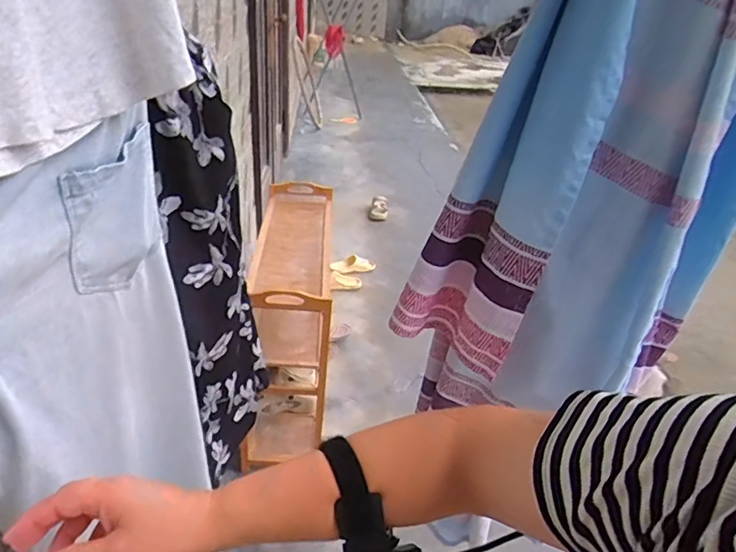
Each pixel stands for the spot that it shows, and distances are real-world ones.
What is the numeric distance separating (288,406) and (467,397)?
96.9cm

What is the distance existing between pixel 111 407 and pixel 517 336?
443mm

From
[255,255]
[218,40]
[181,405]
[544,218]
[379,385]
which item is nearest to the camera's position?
[544,218]

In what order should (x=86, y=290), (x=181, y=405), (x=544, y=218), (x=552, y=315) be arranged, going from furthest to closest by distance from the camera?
(x=181, y=405) > (x=552, y=315) > (x=544, y=218) > (x=86, y=290)

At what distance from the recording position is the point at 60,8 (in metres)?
0.379

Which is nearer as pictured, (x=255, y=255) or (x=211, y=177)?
(x=211, y=177)

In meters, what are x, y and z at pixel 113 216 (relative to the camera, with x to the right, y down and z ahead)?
(-0.227, -0.053, 0.482)

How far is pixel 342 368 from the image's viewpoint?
2126mm

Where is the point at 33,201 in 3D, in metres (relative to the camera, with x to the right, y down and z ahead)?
(-0.246, -0.055, 0.398)

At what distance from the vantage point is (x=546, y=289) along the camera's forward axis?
22.86 inches

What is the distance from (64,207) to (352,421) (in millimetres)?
1542

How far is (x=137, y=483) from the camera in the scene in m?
0.394

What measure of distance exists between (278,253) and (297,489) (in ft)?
4.315

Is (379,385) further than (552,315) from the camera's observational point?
Yes

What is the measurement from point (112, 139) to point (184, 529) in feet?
1.033

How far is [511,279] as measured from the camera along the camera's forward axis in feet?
1.935

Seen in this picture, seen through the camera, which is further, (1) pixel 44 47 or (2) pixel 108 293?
(2) pixel 108 293

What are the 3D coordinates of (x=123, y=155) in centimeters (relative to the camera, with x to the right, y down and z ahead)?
(-21.3, -10.5, 47.2)

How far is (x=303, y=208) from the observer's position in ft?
6.303

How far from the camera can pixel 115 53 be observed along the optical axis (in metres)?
0.422

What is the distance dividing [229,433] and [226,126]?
0.639 meters

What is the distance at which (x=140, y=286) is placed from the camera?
0.554 m

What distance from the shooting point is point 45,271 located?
1.392ft
